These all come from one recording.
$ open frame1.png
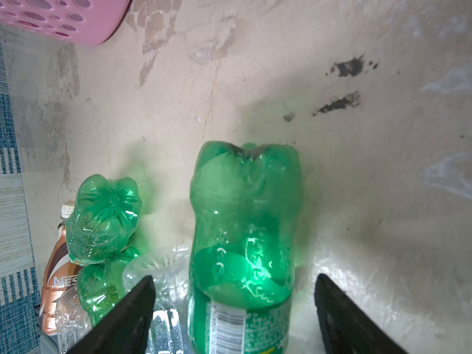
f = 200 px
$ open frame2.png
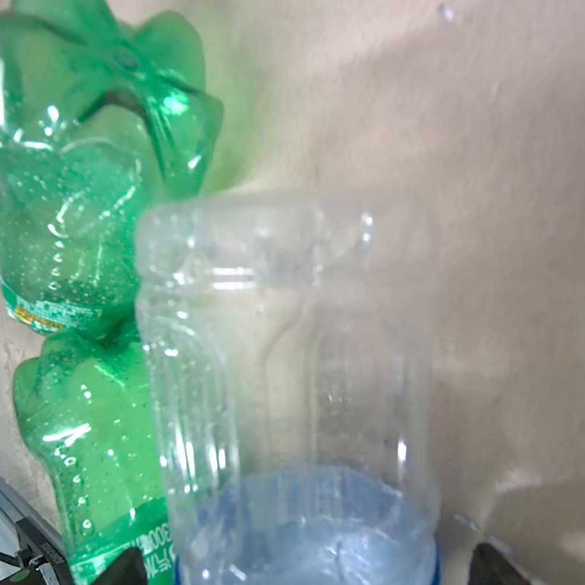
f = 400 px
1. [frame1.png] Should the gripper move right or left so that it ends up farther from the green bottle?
right
